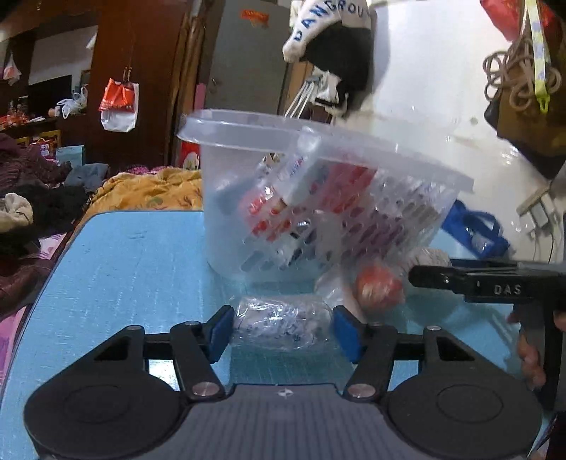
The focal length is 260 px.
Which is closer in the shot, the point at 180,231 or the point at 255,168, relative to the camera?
the point at 255,168

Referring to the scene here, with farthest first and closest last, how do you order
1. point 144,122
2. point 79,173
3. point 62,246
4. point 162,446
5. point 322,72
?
point 144,122
point 322,72
point 79,173
point 62,246
point 162,446

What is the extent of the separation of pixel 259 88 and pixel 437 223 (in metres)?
2.592

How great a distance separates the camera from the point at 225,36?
72.09 inches

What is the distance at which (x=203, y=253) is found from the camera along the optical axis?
0.244 m

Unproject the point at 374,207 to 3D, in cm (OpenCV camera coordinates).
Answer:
(7.8, -3.7, 21.1)

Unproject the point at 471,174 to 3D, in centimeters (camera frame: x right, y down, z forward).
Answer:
(62.2, -25.4, 67.9)

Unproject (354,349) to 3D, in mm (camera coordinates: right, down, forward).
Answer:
(29, 39, 97)

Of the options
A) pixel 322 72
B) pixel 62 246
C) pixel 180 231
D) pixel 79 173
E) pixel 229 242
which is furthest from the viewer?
pixel 322 72

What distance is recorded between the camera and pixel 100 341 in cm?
13.6

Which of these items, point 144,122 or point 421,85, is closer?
point 421,85

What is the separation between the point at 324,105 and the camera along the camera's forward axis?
1315 millimetres

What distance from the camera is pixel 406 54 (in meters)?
0.843

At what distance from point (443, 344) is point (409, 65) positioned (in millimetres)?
1250

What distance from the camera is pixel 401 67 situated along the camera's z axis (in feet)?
2.933

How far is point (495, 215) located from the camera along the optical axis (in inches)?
23.75

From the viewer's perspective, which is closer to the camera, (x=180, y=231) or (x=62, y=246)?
(x=180, y=231)

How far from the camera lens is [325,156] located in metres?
0.164

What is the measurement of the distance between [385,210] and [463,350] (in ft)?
0.536

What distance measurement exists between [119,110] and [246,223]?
2258mm

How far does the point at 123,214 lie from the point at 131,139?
6.953 ft

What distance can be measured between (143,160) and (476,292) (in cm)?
242.3

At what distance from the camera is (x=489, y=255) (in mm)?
543
